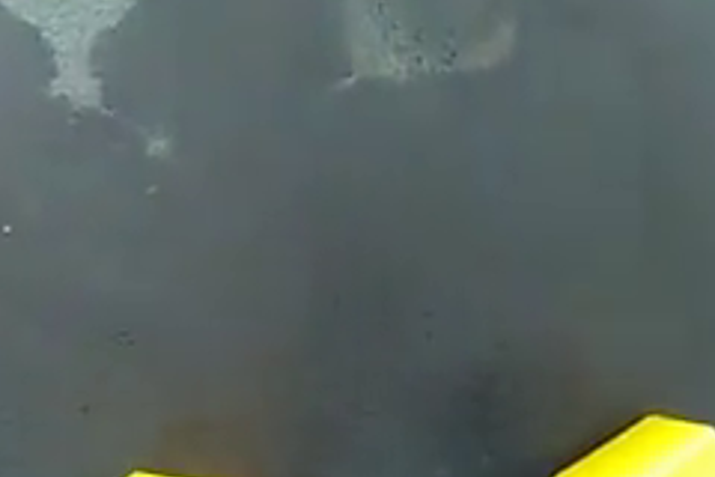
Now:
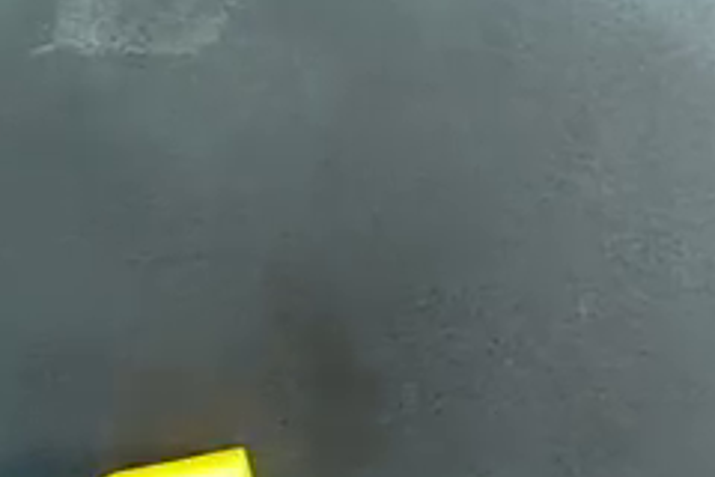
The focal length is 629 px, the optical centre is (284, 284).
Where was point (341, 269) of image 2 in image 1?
[682, 237]
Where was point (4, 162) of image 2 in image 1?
[356, 208]
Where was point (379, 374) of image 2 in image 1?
out of view
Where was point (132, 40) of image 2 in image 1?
[437, 57]
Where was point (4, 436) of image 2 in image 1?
out of view
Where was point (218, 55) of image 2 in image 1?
[524, 60]
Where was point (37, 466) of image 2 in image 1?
out of view
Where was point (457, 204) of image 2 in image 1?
out of view
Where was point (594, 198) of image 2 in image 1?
out of view
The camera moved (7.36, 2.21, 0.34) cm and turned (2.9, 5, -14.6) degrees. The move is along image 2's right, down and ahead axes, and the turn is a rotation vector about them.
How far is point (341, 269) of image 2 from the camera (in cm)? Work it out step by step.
Match in image 1: (682, 237)
Lens distortion: too large to triangulate
Depth by eye ≈ 13.8 cm
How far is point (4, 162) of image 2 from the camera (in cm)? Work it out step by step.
Match in image 1: (356, 208)
Lens distortion: too large to triangulate
Depth by eye ≈ 13.7 cm
